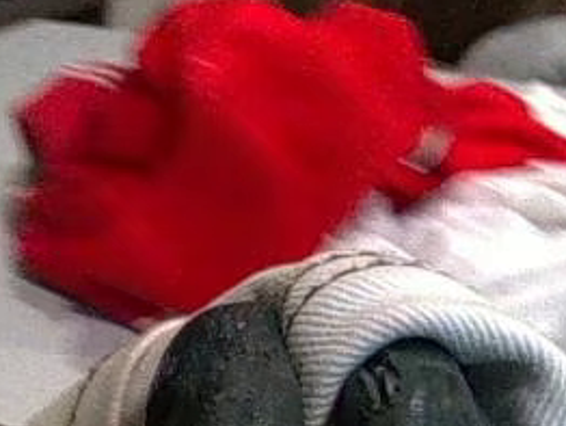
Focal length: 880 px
Is the spot at 124,245 nearer than 90 cm to the camera or not?
Yes.
Which would the camera see as farther away: the spot at 342,407 or the spot at 68,275?
spot at 68,275
Would the spot at 495,394 be more than 6.4 cm from the camera in this shot?
Yes.
distance from camera to the spot at 437,163 in centimetres? No need to be exact.
47
